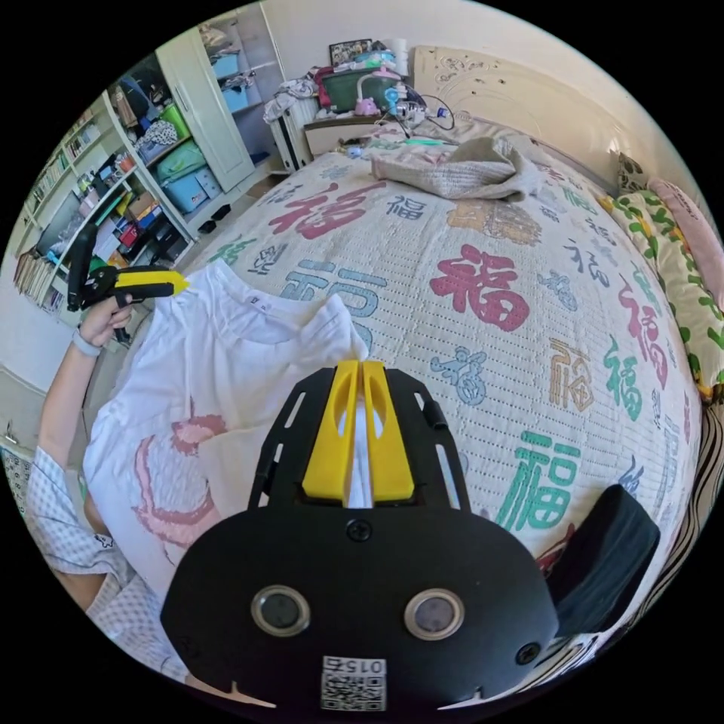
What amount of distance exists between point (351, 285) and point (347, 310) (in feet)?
0.131

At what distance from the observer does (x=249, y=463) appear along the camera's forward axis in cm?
18.2

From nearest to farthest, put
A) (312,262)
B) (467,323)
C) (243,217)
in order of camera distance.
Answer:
(467,323) < (312,262) < (243,217)

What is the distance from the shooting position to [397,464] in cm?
6.5

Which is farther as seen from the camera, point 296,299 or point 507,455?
point 296,299

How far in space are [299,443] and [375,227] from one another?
1.030ft

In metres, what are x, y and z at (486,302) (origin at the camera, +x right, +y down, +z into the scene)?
(0.142, -0.074, 0.213)

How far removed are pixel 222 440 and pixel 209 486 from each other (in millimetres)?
60

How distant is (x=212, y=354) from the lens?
0.234 metres

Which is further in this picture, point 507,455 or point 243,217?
point 243,217

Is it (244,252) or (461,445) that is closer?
(461,445)

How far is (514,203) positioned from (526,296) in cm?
27.5

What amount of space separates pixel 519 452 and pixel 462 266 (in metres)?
0.222

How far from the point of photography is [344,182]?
368 mm

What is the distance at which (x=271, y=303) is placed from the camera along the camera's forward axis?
24.6 centimetres

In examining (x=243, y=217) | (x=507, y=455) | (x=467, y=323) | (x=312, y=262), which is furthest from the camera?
(x=243, y=217)

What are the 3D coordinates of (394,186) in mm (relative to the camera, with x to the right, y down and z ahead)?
(62, -345, 319)

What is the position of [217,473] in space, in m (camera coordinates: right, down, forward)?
(-0.158, 0.116, 0.183)

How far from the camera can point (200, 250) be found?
1.164 meters

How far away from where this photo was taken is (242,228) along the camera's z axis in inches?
14.35

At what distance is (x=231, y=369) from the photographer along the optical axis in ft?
0.725

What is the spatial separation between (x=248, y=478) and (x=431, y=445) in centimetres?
19.4

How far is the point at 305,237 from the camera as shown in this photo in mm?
286
